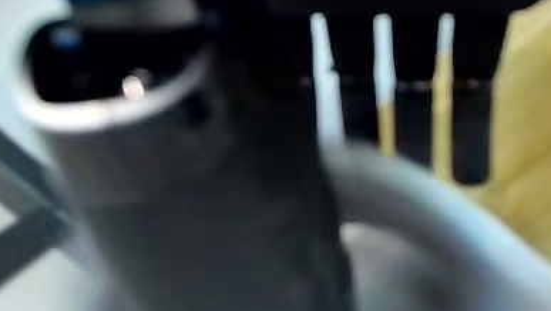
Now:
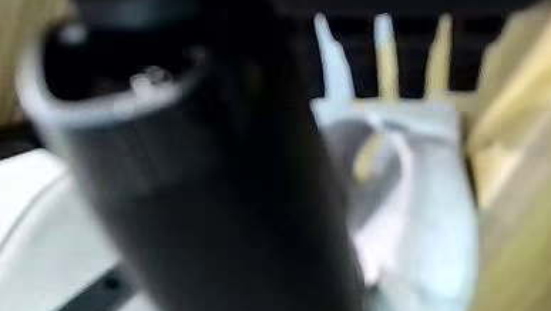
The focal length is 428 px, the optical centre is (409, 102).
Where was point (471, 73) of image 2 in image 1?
moved
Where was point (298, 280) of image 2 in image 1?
on the gripper
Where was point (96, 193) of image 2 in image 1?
on the gripper
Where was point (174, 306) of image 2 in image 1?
on the gripper
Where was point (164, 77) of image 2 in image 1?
on the gripper
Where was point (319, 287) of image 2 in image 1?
on the gripper
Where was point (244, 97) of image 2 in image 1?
on the gripper
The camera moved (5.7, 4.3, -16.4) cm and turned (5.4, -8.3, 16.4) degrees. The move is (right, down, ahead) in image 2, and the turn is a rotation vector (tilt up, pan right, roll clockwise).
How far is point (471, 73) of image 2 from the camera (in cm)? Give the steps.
In image 1: it moved, so can't triangulate
Estimated depth ≈ 13.4 cm
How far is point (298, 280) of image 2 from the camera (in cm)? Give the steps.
In image 1: it moves with the camera, so can't triangulate
Estimated depth ≈ 7.0 cm
